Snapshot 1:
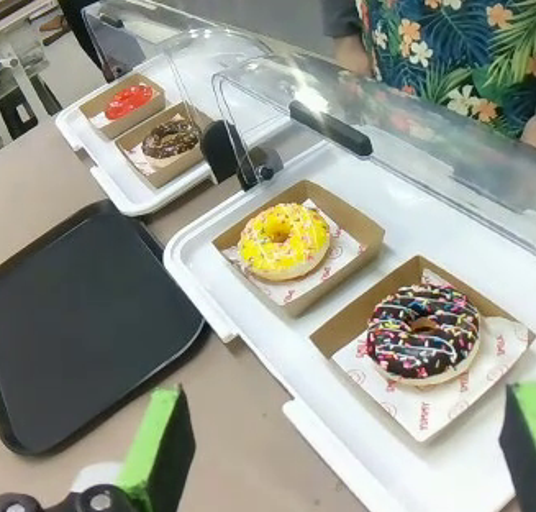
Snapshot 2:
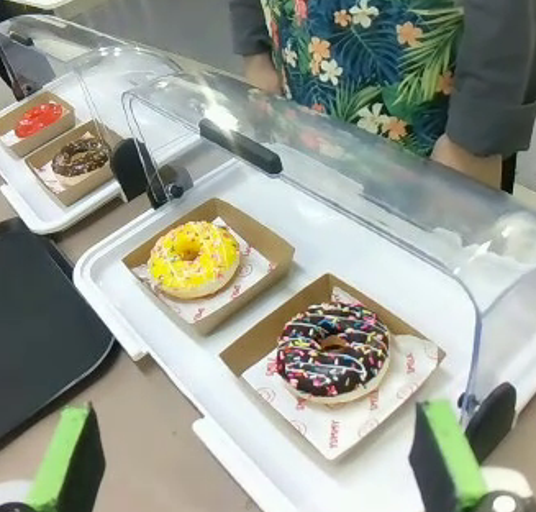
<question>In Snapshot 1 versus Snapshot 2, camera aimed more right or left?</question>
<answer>left</answer>
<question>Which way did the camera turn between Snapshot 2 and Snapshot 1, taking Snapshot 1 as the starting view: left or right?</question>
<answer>right</answer>
